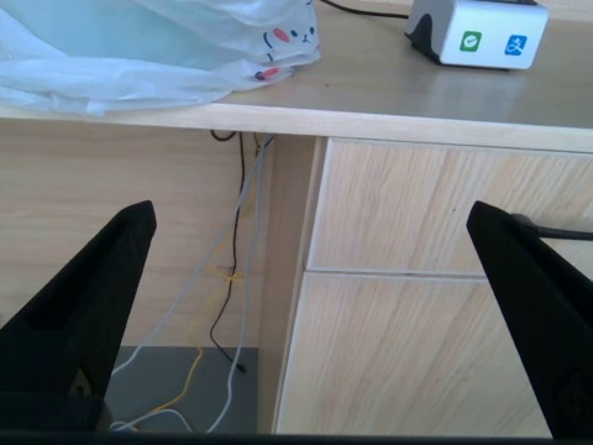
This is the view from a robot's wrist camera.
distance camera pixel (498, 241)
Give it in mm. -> I'd say 113 mm.
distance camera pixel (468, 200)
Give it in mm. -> I'd say 332 mm.
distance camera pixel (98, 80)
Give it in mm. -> I'd say 223 mm.
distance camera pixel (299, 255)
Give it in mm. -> I'd say 368 mm.
